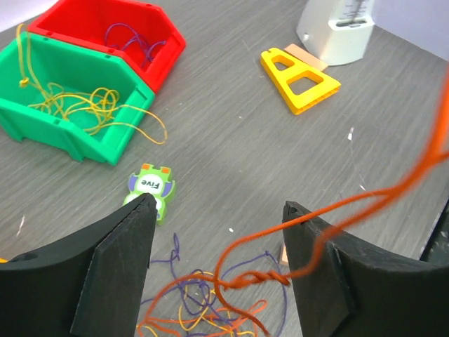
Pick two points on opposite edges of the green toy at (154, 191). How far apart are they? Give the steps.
Real span ~ 5.7 cm
Edges: (128, 179), (171, 199)
Span in the image = sqrt((171 - 128)**2 + (199 - 179)**2) = 47 px
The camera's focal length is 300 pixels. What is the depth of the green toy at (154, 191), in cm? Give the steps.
Distance from the camera = focal length * real span / span in the image = 300 * 5.7 / 47 = 36.4 cm
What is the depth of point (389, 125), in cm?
46.3
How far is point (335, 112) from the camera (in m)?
0.467
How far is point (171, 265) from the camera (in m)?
0.329
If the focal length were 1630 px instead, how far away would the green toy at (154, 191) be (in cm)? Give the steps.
Distance from the camera = focal length * real span / span in the image = 1630 * 5.7 / 47 = 197.7 cm
